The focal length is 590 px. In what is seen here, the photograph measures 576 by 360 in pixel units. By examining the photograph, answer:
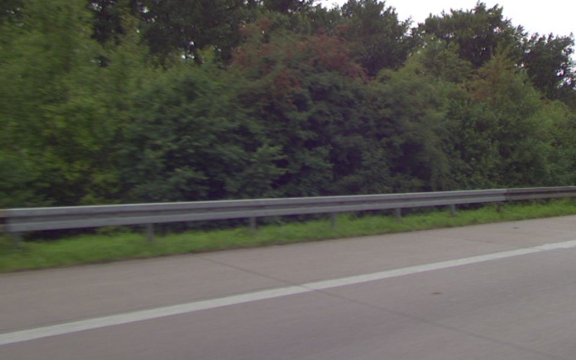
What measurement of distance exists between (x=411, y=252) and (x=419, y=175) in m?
10.0

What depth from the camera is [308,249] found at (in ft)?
32.2

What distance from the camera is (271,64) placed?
17.0 m

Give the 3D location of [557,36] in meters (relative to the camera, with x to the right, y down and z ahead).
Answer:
(32.20, -16.48, 68.51)

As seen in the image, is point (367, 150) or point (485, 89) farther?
point (485, 89)

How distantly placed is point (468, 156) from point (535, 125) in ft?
10.0

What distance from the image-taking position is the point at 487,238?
11056 millimetres

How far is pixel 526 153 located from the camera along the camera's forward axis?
21.0m

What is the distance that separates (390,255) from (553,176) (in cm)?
1464

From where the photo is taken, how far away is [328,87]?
16516mm

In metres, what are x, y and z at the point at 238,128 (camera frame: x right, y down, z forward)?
(-1.22, -1.26, 15.00)

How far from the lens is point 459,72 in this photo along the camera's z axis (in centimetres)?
4451

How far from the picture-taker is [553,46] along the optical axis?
69382 mm

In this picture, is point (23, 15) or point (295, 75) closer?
point (23, 15)

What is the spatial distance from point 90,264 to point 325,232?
444 centimetres

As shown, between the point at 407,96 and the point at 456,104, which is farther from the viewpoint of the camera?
the point at 456,104

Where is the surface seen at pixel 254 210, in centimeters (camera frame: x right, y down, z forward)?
(-59, 53, 1078)

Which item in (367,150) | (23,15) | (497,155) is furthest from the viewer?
(497,155)

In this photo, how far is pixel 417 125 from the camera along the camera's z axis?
18069mm

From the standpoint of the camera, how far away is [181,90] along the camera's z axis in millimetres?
13893

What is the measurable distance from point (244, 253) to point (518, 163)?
15.1 m

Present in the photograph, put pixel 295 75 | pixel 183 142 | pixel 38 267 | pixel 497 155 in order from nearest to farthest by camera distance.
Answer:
1. pixel 38 267
2. pixel 183 142
3. pixel 295 75
4. pixel 497 155

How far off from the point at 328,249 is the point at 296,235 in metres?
1.26
